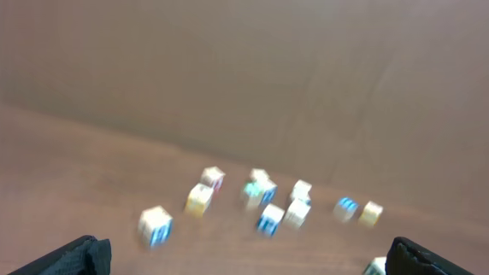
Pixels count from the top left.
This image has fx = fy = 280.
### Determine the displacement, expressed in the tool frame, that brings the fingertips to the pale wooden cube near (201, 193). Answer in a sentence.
Move the gripper 2.3 in left, 6.9 in down and 11.6 in forward.

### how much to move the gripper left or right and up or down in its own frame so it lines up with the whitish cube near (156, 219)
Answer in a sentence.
The alignment correction needed for the whitish cube near (156, 219) in the gripper's frame is 4.1 in left and 6.3 in down.

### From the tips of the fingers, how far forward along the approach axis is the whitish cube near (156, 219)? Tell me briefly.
8.4 in forward.

